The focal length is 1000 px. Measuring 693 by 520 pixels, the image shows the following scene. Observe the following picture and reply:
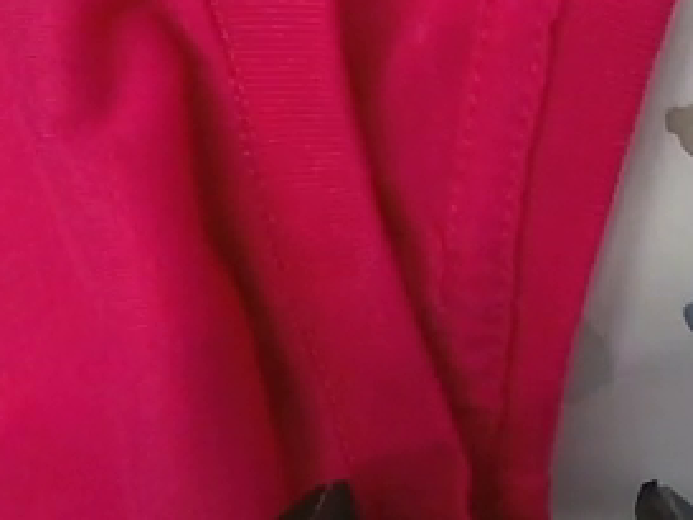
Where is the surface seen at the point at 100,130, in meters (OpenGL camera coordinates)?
(-0.032, 0.016, -0.140)

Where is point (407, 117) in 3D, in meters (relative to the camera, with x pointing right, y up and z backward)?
(0.009, 0.019, -0.139)

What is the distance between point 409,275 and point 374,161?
1.6cm

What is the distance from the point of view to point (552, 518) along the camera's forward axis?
0.150 meters

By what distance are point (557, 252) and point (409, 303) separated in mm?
22

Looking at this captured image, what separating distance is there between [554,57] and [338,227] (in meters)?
0.037

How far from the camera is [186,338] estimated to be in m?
0.142

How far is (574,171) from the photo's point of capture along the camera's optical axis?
13.1cm

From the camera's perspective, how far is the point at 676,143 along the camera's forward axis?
130 mm

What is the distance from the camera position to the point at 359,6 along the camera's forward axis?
0.448 feet

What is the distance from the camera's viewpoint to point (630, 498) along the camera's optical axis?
14.4 centimetres

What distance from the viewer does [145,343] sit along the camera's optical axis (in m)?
0.142

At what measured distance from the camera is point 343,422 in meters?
0.147

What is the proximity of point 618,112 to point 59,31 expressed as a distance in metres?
0.073

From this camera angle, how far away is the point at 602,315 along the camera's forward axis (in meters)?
0.139

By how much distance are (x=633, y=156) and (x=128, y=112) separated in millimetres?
67

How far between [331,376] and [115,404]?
0.103 ft

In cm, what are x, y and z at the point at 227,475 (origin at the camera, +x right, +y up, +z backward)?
(-1.7, -3.1, -14.6)
